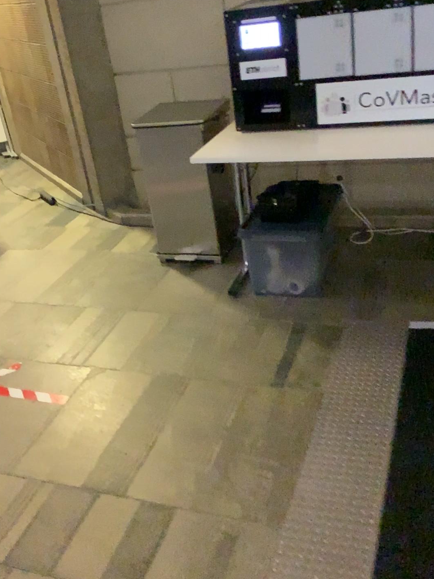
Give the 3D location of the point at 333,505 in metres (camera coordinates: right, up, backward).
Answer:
(0.33, -0.61, -1.88)

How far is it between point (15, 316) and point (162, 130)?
116cm

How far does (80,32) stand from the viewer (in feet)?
12.3

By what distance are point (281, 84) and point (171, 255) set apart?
1134mm

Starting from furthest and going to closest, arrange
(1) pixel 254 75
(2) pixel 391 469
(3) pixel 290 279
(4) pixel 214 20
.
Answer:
(4) pixel 214 20
(3) pixel 290 279
(1) pixel 254 75
(2) pixel 391 469

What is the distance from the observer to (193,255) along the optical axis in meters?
3.42

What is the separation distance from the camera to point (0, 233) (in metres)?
4.17

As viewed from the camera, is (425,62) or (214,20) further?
(214,20)

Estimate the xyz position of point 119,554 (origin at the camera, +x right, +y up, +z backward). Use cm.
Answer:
(-27, -74, -183)

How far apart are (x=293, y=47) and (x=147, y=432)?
164cm

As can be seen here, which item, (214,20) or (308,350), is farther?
(214,20)

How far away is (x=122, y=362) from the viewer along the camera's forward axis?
2.67 meters

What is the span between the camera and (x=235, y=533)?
1851 mm

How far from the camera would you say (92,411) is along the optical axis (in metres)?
2.42

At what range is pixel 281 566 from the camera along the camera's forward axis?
5.67 feet

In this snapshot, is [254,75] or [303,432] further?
[254,75]

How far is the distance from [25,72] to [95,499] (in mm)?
3715

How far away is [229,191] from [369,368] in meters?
1.58

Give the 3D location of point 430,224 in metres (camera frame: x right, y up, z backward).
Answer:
(1.12, 0.34, -3.41)

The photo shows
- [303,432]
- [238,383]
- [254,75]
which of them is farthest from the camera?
[254,75]

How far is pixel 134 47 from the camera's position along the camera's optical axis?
375 centimetres

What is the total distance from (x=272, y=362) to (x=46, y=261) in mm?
1700

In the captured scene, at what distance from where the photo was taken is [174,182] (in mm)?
3251
